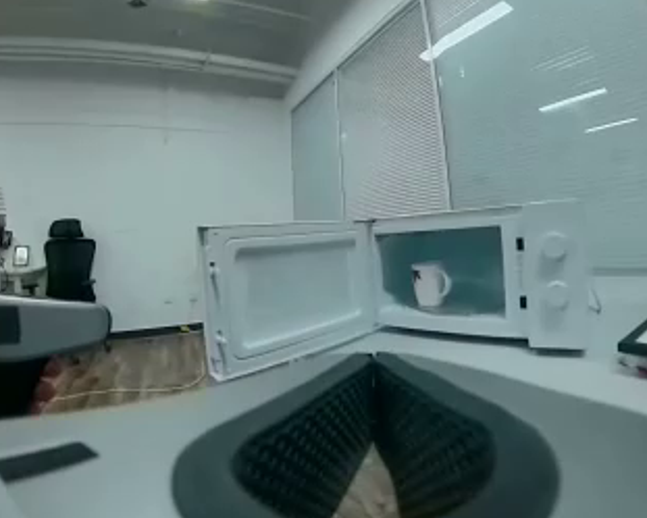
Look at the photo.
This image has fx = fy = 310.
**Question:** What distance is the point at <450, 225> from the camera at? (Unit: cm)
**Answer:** 55.9

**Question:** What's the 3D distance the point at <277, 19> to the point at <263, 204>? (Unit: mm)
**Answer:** 2066

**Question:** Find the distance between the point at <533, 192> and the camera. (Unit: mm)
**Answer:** 1055

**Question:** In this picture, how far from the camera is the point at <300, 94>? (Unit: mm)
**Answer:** 3069

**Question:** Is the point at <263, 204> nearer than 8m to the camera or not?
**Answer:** Yes

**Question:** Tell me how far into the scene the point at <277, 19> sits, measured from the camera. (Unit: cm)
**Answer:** 281.8

